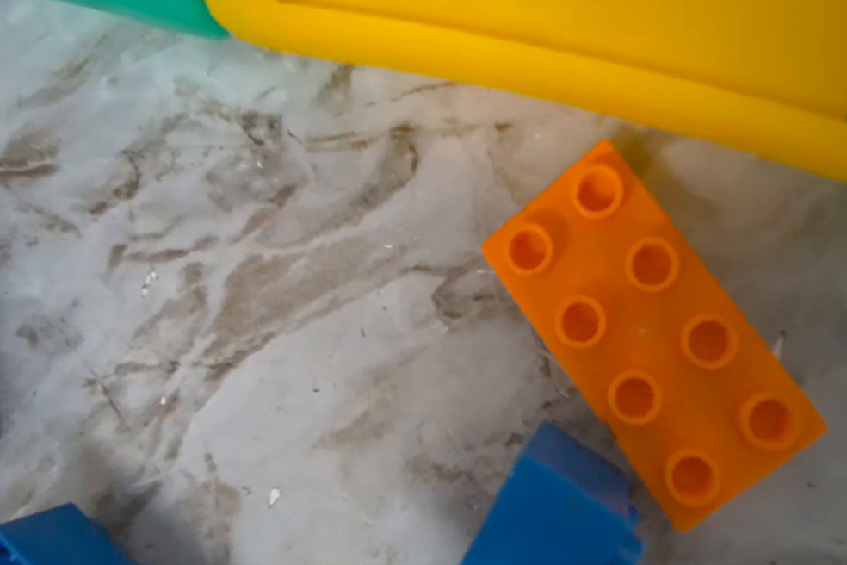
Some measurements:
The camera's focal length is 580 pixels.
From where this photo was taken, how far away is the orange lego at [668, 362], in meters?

The orange lego at [668, 362] sits about 0.108m away.

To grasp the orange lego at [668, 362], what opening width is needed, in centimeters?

Roughly 3.1cm.

